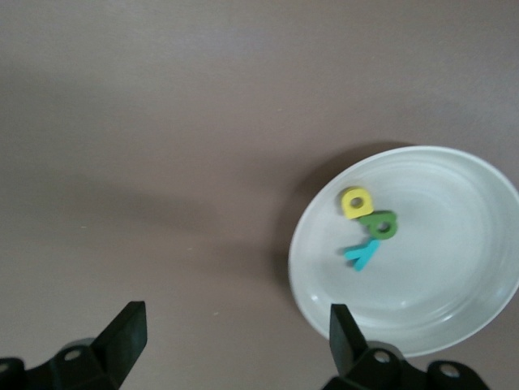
Hey, is the yellow looped foam letter @ column 355, row 202 within 6.6cm of your fingertips right now? Answer: no
With depth held fixed, what translation aligns the gripper with the olive-green looped foam letter @ column 380, row 223, in centimeters? Answer: right: 11.6cm, up: 2.3cm
How far in front of the tool tip does the olive-green looped foam letter @ column 380, row 223 sit along the tool axis, ignoring sideways offset, in centimeters? Answer: ~11.3cm
